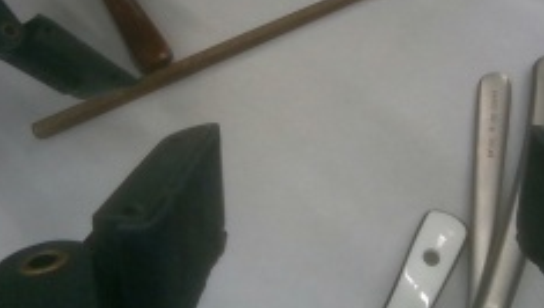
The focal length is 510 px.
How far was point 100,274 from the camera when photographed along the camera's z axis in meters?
0.069

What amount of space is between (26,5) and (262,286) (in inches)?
7.42

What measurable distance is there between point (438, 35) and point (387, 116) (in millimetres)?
45

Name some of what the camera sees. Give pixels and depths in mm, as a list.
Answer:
- steel cutlery (489, 149): 189 mm

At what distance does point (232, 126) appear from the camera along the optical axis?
0.715ft

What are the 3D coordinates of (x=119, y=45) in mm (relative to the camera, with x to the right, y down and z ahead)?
(-72, -52, 245)

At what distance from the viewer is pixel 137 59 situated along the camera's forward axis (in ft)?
0.761

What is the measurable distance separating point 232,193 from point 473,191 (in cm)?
9.5

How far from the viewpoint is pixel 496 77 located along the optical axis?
0.198m

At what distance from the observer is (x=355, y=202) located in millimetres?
195

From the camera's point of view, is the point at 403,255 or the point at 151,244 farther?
the point at 403,255

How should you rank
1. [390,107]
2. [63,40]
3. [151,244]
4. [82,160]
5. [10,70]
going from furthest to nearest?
1. [10,70]
2. [82,160]
3. [390,107]
4. [63,40]
5. [151,244]

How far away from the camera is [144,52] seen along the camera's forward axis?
9.13 inches

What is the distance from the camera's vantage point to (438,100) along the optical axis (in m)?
0.201

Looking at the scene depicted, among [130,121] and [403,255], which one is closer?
[403,255]

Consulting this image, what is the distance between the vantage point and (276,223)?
19.9cm

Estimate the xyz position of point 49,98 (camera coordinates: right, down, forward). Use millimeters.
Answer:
(-101, -26, 242)
